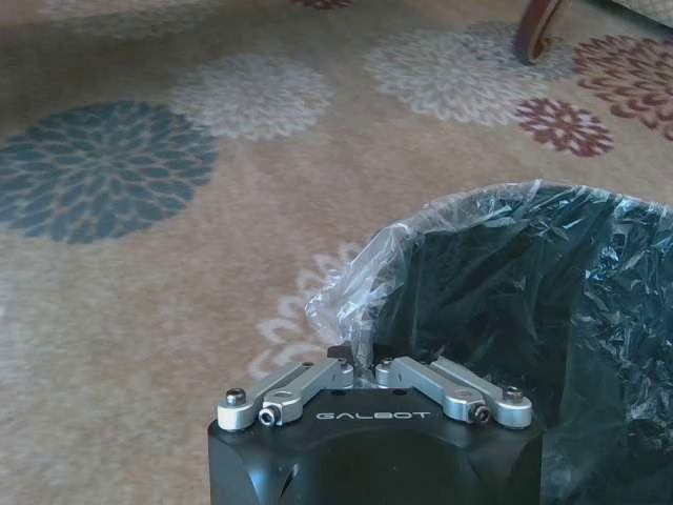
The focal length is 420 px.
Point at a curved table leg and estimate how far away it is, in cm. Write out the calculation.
Pixel: (531, 42)
Opposite edges: (522, 20), (547, 32)
Size in pixels = √((547 - 522)² + (32 - 20)²) = 28 px
Actual size ≈ 7.0 cm
Distance from the camera = focal length × actual size / size in pixels = 420 × 7.0 / 28 = 105.0 cm
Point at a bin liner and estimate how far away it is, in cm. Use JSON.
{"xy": [536, 283], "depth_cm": 23.5}
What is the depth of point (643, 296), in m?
0.22
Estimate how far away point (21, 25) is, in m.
0.98
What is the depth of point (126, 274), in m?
0.58
